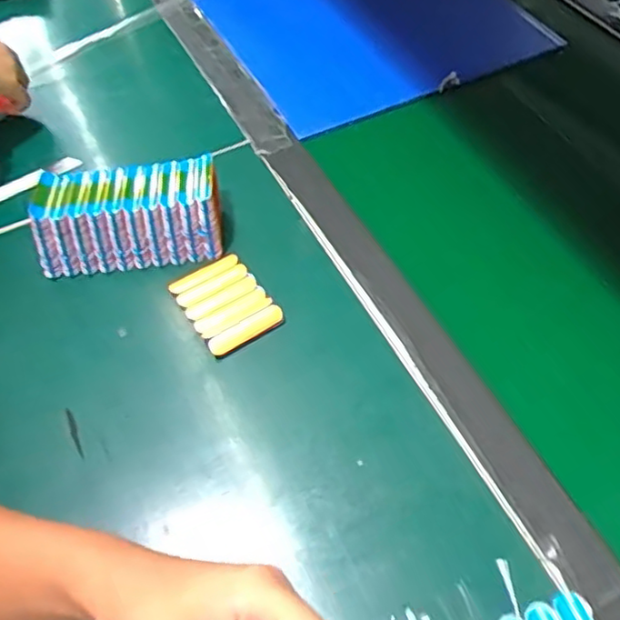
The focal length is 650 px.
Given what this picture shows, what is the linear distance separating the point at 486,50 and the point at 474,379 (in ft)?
2.38

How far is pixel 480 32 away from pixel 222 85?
0.52m

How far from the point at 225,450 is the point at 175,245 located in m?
0.19

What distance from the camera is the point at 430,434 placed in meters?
0.45

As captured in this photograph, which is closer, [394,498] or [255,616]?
[255,616]

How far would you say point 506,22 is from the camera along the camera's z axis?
3.309 feet

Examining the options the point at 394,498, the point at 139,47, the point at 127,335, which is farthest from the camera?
the point at 139,47

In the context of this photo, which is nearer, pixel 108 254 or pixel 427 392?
pixel 427 392

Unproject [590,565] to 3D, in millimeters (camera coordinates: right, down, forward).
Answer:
(174, 159, 402)

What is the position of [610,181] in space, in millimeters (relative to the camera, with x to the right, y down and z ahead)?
(432, -185, 930)

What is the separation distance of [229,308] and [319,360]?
0.295ft

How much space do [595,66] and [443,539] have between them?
678 millimetres

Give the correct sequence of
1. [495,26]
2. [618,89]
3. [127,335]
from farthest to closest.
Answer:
1. [495,26]
2. [618,89]
3. [127,335]

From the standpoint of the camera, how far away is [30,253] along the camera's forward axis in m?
0.57

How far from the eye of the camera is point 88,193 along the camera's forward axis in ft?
1.81

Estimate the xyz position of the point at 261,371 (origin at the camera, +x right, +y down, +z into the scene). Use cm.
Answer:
(-3.7, 4.7, 49.4)

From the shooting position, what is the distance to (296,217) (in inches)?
23.10

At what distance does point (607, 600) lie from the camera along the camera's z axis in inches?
15.30

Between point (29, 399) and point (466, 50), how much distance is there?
2.738 ft

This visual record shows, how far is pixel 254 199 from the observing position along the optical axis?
60.4 centimetres

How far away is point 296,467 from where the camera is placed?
449 mm

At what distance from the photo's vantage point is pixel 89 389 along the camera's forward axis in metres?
0.50

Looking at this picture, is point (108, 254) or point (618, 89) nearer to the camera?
point (108, 254)
